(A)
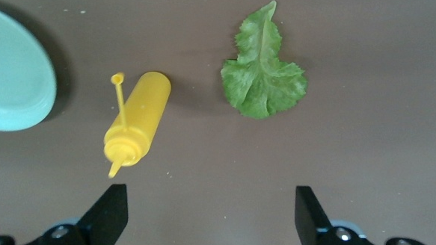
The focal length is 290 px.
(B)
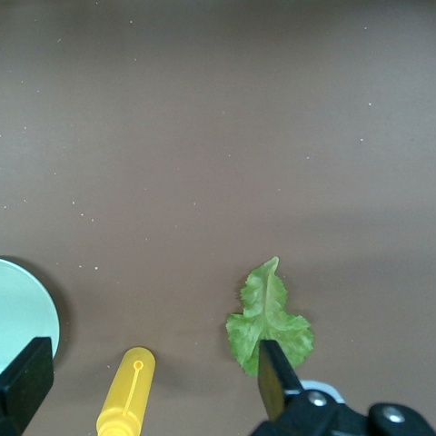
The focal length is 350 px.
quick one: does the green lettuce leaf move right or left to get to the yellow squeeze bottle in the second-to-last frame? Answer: left
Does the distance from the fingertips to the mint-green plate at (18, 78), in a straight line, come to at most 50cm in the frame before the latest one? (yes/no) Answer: Yes
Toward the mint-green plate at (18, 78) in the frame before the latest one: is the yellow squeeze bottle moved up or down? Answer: up
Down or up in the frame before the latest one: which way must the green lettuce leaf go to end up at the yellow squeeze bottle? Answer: down
